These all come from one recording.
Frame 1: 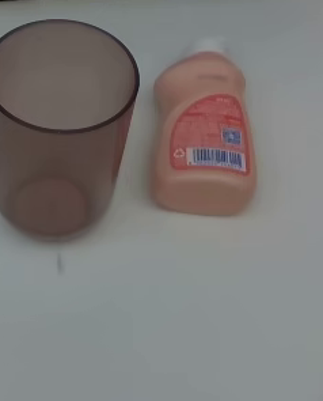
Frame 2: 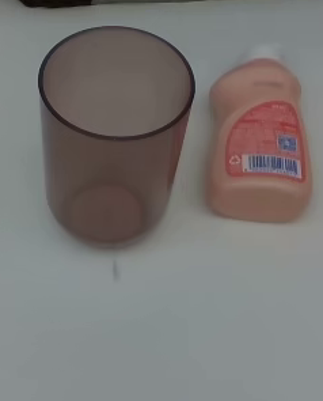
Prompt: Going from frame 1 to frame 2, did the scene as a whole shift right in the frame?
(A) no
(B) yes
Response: (B)

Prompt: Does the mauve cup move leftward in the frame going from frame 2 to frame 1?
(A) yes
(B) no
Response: (A)

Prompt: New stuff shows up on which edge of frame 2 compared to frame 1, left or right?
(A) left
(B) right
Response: (A)

